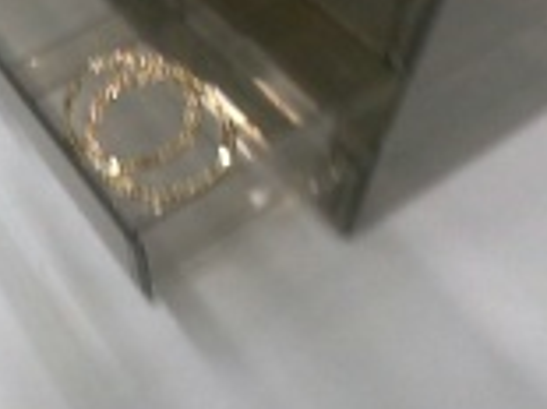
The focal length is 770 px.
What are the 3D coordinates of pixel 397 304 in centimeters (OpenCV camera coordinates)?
(3.5, 3.0, 24.2)

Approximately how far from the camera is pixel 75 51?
0.28m

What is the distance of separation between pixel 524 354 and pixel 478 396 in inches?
0.80

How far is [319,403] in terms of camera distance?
0.728 ft

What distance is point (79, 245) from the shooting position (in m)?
0.24

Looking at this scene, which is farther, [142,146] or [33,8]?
[33,8]

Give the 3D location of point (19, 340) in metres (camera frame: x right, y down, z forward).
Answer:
(-0.074, 0.040, 0.217)

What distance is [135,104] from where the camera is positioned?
27.2 centimetres

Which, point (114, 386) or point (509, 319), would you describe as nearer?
point (114, 386)

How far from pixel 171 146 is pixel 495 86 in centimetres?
10.2

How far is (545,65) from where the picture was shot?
254 mm

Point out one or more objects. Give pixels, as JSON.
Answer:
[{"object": "coiled gold chain", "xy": [149, 125]}]

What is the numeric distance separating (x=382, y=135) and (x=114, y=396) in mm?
102

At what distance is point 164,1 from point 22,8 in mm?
73

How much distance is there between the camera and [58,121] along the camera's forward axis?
0.27 metres

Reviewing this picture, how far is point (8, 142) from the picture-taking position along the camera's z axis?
257 mm

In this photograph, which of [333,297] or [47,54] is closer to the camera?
[333,297]

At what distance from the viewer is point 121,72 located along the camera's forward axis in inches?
11.01
